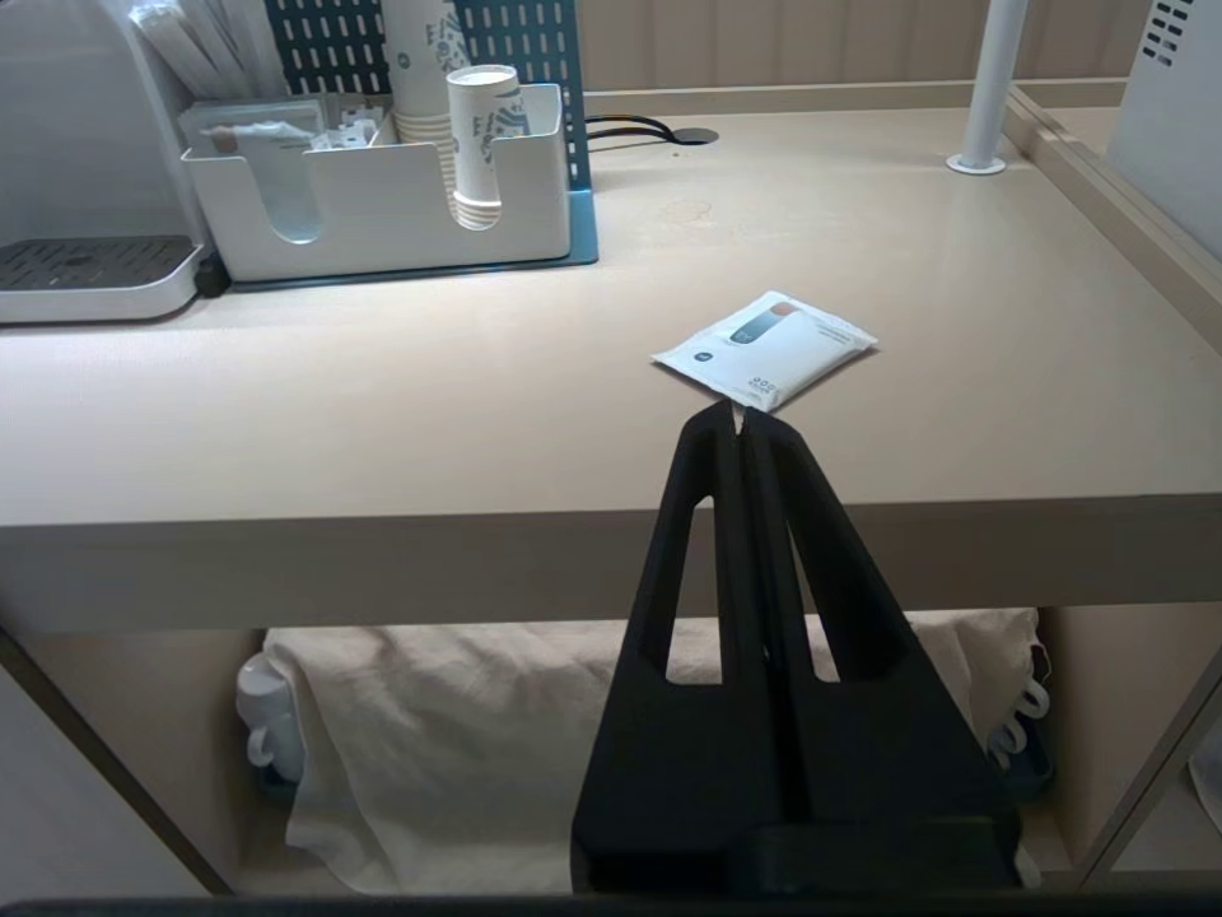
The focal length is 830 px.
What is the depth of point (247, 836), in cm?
81.0
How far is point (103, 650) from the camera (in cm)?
61.7
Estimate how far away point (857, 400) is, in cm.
52.5
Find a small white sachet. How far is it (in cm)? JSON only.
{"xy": [782, 341], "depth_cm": 56.9}
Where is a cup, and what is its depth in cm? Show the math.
Position in the image: (488, 99)
Edges: (484, 65), (496, 202)
Span in pixels = sqrt((496 - 484)^2 + (202 - 65)^2) = 138 px
Real span: about 9.9 cm
Distance from the camera = focal length * real span / span in pixels = 830 * 9.9 / 138 = 59.5 cm
